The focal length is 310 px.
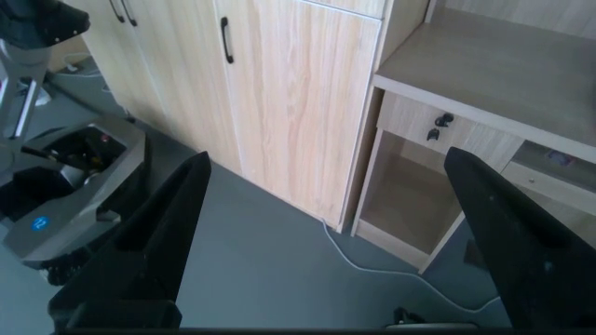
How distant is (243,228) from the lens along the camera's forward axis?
1077mm

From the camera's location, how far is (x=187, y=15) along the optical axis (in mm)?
786

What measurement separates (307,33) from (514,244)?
2.072ft

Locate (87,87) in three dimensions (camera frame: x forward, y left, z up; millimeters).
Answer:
(1516, 1039, 419)

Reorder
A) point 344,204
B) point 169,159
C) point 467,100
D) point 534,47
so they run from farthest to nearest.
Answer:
point 169,159 > point 344,204 > point 534,47 > point 467,100

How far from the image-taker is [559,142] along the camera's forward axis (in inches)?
20.20

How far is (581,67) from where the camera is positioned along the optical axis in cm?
64.1

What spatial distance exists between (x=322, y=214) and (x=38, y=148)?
98.8 cm

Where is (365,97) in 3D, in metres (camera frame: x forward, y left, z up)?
(0.659, -0.146, 0.161)

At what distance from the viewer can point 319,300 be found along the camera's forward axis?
933 mm

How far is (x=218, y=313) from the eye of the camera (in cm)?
90.9

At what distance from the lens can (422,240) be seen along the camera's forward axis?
3.101 ft

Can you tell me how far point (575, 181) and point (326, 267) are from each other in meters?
0.665

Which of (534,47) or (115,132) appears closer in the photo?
(534,47)

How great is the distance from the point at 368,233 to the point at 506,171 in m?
0.489

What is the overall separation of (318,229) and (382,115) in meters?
0.525

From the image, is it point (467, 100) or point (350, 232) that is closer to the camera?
point (467, 100)

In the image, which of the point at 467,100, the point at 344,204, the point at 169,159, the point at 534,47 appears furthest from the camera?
the point at 169,159

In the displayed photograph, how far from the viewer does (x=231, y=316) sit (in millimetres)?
903

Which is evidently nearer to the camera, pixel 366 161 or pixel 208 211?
pixel 366 161

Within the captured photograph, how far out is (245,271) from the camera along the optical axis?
0.987m

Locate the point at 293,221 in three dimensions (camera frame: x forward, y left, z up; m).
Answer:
(1.096, 0.013, -0.172)

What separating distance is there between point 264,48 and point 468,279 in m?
0.918
